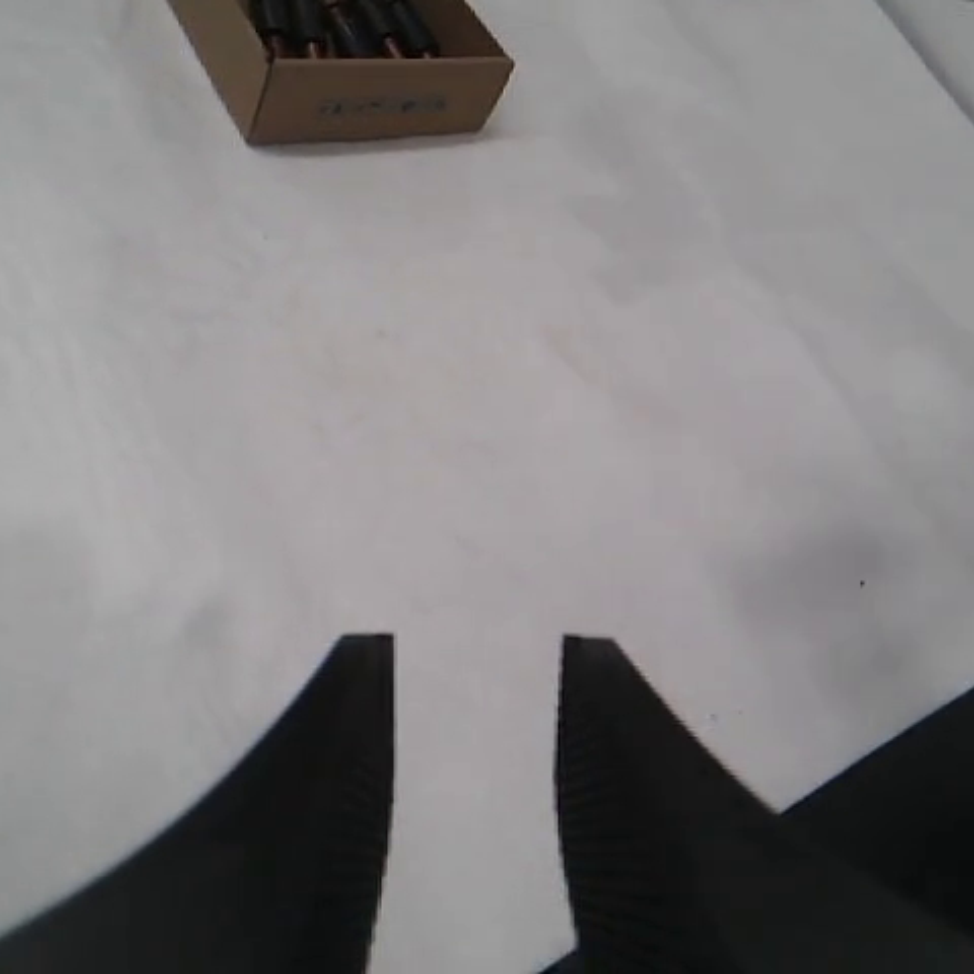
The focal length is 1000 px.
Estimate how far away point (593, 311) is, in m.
0.554
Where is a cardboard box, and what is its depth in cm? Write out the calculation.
Location: (360, 104)
Edges: (207, 73), (510, 73)
Size in pixels = 510 − 207 = 303 px
Real size ≈ 15.4 cm
Depth = focal length × real size / size in pixels = 1000 × 15.4 / 303 = 50.8 cm
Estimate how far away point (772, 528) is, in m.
0.515
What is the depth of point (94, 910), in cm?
6.5
